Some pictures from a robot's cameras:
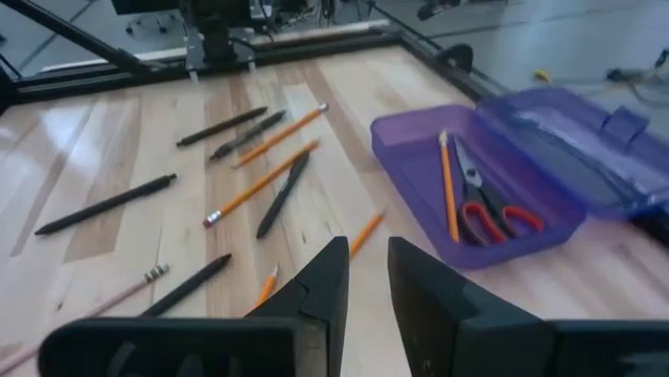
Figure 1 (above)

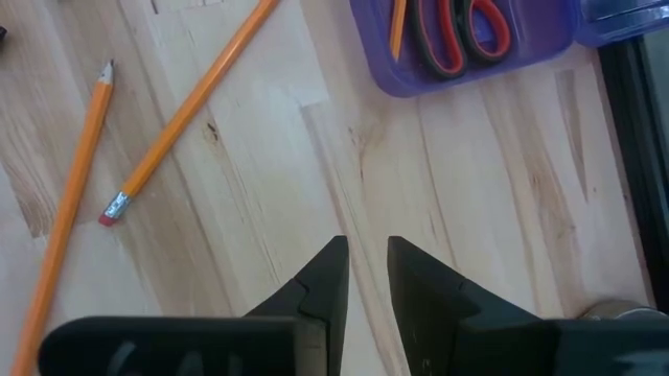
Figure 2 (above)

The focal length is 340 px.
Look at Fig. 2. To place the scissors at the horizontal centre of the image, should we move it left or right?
left
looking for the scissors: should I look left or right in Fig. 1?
right
